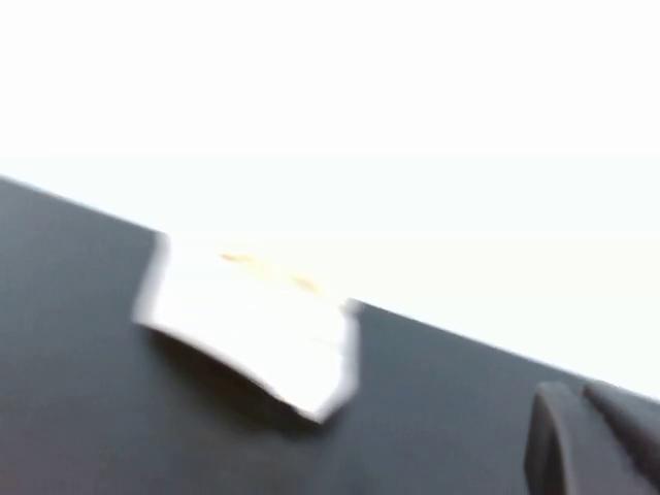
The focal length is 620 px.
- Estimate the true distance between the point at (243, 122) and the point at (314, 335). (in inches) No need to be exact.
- about 11 inches
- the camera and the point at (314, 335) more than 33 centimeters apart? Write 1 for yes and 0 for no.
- 1
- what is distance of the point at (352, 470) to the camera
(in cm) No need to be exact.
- about 46 centimeters
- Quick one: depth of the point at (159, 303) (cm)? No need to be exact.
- about 55 centimeters
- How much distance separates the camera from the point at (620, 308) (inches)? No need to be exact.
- about 24 inches
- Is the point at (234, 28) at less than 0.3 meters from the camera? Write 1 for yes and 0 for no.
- 0
